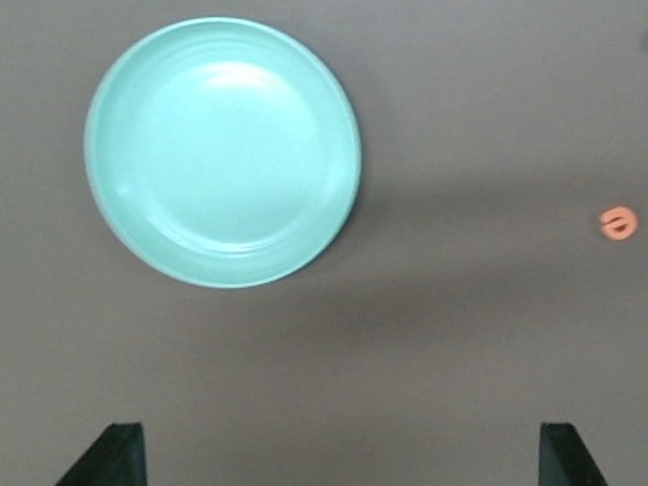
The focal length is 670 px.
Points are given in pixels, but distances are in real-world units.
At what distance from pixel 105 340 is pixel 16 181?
143 mm

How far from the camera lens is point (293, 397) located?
559 mm

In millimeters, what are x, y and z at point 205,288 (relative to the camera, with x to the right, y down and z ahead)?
(-92, 35, 542)

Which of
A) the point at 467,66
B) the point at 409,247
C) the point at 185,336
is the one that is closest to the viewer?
the point at 467,66

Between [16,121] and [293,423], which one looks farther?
[293,423]

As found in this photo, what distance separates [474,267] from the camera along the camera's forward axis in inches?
20.35

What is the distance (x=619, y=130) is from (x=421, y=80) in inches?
6.07

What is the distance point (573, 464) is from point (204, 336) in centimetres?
44.9

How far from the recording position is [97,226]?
0.539m

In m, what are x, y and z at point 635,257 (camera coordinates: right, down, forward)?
(0.242, 0.012, 0.502)

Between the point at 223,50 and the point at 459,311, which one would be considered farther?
the point at 459,311

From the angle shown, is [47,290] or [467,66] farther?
[47,290]

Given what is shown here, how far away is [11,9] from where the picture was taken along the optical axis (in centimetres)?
50.1

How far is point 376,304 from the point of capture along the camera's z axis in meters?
0.532

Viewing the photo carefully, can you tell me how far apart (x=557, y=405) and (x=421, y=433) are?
113 millimetres

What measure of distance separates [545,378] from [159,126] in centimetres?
36.1

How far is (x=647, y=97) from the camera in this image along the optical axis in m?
0.470

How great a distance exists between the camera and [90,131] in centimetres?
49.1

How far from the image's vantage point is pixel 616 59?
0.465 metres

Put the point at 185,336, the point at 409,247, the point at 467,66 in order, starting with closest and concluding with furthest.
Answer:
the point at 467,66
the point at 409,247
the point at 185,336

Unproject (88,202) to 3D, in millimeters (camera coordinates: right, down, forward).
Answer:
(-181, -33, 535)

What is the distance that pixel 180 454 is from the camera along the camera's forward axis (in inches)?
22.91

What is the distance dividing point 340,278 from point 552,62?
0.230 m
